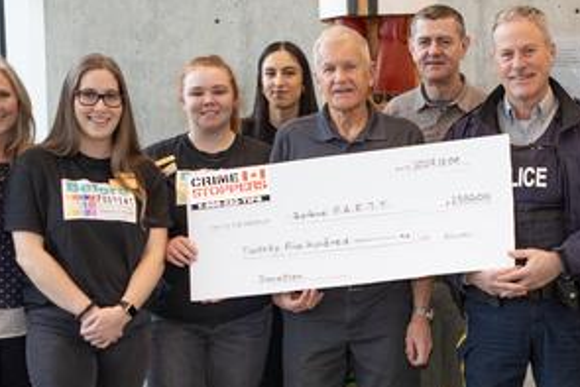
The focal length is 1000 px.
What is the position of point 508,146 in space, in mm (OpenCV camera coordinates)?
(588, -128, 2674)

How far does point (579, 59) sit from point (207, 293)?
8.48ft

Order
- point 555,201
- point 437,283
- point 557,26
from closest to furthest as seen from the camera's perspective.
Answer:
point 555,201, point 437,283, point 557,26

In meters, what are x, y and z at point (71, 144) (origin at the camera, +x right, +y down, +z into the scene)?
(-0.59, -0.13, 2.80)

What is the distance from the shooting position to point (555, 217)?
2.69 m

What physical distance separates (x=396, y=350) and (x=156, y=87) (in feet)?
9.69

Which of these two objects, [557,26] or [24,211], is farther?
[557,26]

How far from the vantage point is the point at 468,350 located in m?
2.78

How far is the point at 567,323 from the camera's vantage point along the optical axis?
8.69 ft

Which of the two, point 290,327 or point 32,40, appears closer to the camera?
point 290,327

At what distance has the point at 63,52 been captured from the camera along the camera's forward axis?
553 cm

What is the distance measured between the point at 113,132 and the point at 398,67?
1.20m

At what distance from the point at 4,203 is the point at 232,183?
62 cm

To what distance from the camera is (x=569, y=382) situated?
265 centimetres

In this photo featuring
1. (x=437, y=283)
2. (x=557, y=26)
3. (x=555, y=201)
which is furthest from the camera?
(x=557, y=26)

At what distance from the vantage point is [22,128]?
118 inches

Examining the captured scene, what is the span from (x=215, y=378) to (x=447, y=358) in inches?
30.3

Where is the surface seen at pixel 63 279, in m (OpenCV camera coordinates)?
(-0.59, 0.23, 2.71)

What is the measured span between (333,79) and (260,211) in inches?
17.3

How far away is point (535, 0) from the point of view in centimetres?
479

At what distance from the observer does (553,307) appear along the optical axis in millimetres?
2650

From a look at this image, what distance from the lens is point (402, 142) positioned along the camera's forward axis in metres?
2.85

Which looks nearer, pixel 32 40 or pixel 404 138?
pixel 404 138
